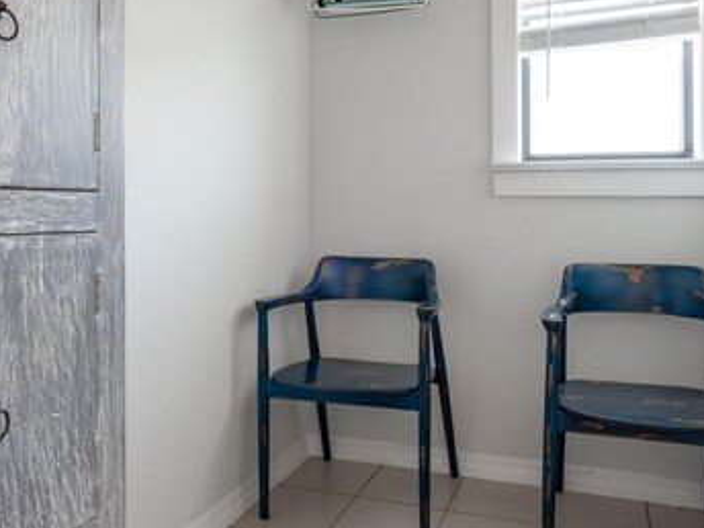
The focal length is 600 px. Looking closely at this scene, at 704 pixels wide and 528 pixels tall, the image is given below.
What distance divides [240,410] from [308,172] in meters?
0.98

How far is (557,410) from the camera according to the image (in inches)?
66.1

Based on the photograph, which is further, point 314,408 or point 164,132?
point 314,408

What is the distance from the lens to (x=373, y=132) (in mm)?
2369

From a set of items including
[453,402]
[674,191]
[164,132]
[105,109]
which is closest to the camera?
[105,109]

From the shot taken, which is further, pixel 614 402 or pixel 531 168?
pixel 531 168

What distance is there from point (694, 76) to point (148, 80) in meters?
1.80

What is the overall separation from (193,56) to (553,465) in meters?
1.57

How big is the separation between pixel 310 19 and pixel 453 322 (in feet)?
4.49

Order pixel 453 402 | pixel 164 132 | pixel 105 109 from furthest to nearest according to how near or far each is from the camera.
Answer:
pixel 453 402 > pixel 164 132 > pixel 105 109

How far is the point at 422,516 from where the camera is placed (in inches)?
72.0

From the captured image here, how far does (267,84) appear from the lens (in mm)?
2166

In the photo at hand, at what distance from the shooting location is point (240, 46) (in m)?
2.00

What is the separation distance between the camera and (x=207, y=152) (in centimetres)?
186

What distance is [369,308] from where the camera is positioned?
242 cm

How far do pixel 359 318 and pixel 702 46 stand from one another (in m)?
1.60

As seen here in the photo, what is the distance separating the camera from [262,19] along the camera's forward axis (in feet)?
6.95

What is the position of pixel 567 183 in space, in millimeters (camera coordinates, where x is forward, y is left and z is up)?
(2091, -779, 293)

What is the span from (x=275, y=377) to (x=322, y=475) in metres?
0.57

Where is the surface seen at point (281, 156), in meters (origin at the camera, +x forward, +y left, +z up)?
(2.28, 0.27, 0.42)

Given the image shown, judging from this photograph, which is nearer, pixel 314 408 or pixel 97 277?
pixel 97 277

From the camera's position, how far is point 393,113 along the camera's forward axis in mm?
2332

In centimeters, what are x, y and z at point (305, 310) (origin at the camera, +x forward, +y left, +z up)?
(233, 17, -17)
